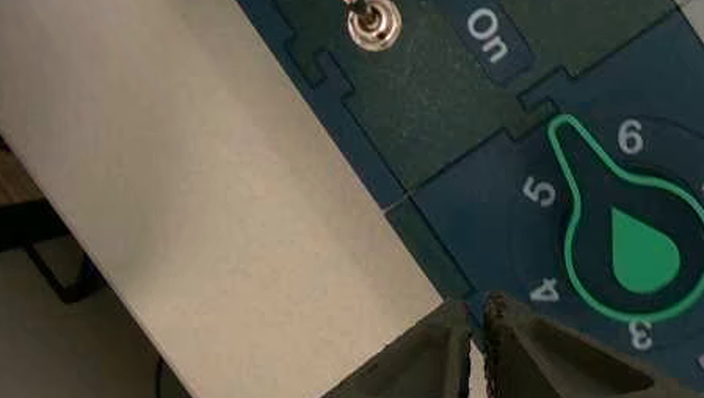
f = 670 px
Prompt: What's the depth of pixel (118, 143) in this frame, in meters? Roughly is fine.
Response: Approx. 0.34 meters

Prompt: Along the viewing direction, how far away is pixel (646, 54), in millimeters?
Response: Approx. 190 millimeters

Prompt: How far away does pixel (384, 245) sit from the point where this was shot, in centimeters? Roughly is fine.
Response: Approx. 31 centimeters

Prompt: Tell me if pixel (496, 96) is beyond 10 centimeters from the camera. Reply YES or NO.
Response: YES

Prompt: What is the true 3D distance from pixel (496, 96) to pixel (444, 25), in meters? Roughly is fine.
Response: Approx. 0.03 meters

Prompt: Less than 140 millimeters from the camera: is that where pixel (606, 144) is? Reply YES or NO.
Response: NO

